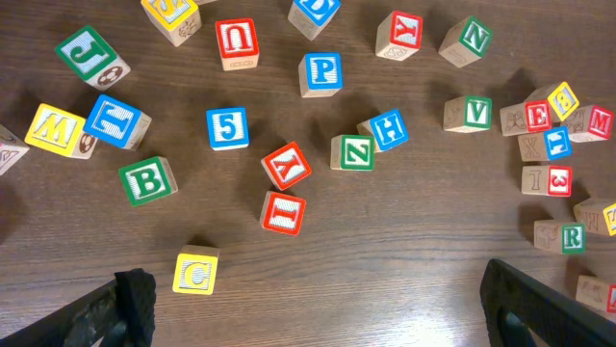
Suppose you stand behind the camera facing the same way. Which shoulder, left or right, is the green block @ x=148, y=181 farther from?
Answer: Right
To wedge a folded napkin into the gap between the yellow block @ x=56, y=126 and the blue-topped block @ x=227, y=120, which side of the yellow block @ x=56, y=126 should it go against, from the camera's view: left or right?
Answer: Right
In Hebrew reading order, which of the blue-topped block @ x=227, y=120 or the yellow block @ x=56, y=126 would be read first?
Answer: The blue-topped block
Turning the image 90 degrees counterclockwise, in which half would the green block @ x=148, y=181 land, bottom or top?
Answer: Bottom
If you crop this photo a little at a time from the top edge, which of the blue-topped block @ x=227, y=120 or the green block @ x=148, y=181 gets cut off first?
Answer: The blue-topped block
